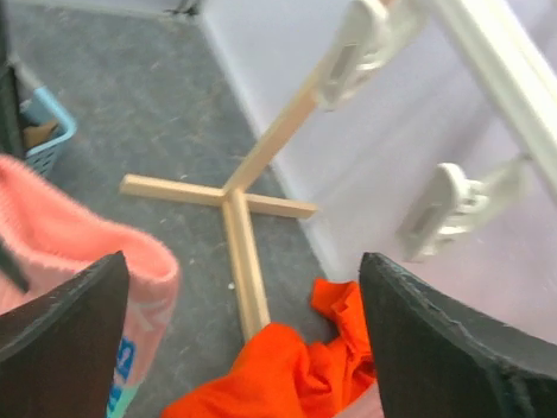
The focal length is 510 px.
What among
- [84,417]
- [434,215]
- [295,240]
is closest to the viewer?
[84,417]

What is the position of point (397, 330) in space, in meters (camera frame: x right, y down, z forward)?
(0.027, 0.028, 0.119)

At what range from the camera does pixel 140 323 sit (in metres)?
0.160

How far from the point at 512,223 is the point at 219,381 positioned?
1.109ft

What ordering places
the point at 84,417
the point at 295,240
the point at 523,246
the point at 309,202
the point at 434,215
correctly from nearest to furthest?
1. the point at 84,417
2. the point at 434,215
3. the point at 523,246
4. the point at 295,240
5. the point at 309,202

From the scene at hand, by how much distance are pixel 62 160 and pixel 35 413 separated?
1.761ft

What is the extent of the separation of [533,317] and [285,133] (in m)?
0.317

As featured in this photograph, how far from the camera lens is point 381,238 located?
66.1 cm

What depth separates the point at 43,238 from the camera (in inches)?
6.47

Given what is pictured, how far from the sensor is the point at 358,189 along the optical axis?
0.682 m

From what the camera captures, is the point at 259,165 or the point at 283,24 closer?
the point at 259,165

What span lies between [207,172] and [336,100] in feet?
1.583

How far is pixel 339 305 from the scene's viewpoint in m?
0.622

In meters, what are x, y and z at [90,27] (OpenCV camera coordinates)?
(-0.269, -0.259, 0.716)

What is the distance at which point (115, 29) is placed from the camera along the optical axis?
74.3cm

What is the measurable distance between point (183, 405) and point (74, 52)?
47.8 cm

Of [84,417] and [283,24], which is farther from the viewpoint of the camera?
[283,24]

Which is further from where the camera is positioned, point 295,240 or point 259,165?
point 295,240

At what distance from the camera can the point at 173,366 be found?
20.15 inches

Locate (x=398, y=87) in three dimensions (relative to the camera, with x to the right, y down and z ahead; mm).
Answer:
(143, -146, 623)

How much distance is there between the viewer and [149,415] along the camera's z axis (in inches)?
18.58

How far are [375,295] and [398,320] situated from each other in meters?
0.021

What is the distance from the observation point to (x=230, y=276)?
1.998ft
